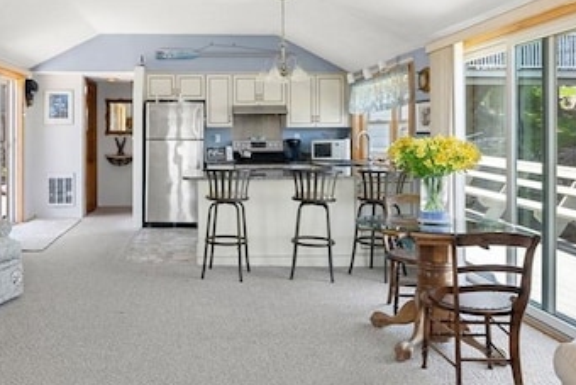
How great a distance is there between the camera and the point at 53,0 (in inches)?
189

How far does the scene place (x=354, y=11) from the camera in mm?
5117

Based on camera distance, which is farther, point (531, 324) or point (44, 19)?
point (44, 19)

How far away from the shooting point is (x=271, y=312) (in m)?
3.81

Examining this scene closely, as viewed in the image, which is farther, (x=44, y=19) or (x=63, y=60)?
(x=63, y=60)

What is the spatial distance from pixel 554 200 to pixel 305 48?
4.38 metres

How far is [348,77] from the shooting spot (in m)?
7.34

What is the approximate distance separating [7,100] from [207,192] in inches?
137

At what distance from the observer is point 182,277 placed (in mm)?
4595

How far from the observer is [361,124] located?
7325 millimetres

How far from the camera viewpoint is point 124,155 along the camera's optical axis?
27.5ft

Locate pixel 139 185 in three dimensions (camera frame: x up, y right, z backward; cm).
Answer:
(10, -204, -684)

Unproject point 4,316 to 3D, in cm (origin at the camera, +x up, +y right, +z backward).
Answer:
(-87, -199, -347)

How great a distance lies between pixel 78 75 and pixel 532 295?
6.08 metres

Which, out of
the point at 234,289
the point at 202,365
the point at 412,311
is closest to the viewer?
the point at 202,365

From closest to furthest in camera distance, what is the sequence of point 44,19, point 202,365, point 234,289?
point 202,365 → point 234,289 → point 44,19

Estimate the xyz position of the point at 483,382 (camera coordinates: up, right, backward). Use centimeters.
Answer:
(-96, 98, -295)

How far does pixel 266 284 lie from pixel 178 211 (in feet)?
9.25

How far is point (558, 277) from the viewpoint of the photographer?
12.3ft

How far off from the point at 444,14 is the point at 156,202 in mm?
4323

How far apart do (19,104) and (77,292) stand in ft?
12.3

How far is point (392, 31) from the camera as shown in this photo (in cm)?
526

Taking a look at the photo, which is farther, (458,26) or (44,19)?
(44,19)
